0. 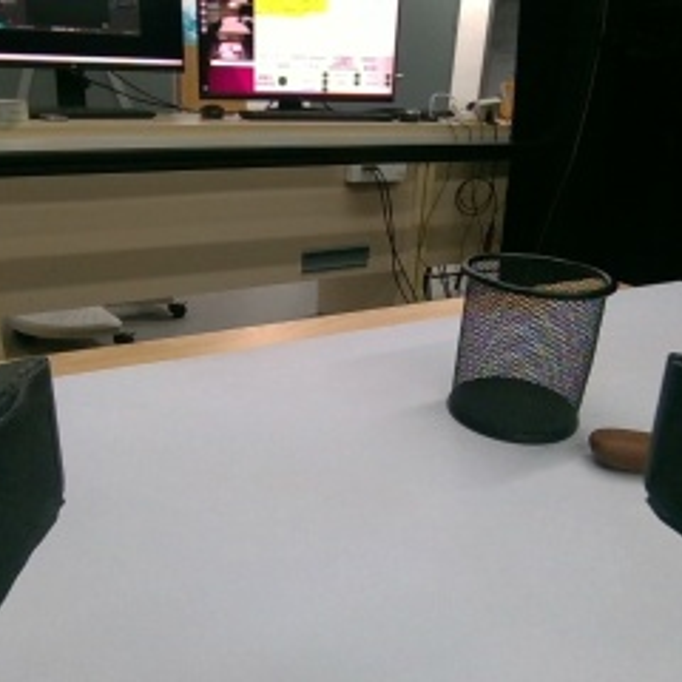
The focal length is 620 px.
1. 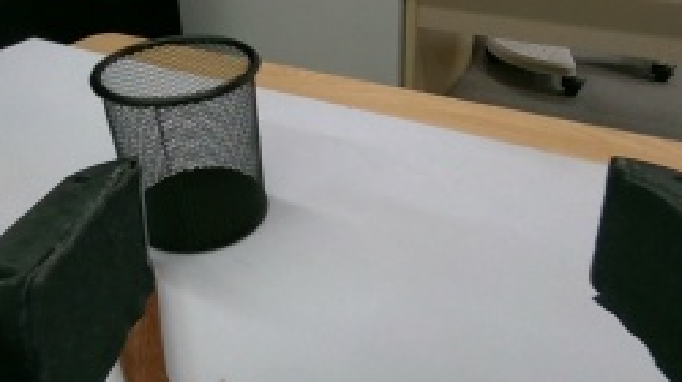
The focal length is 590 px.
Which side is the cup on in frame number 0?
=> right
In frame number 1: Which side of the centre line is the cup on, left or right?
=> left
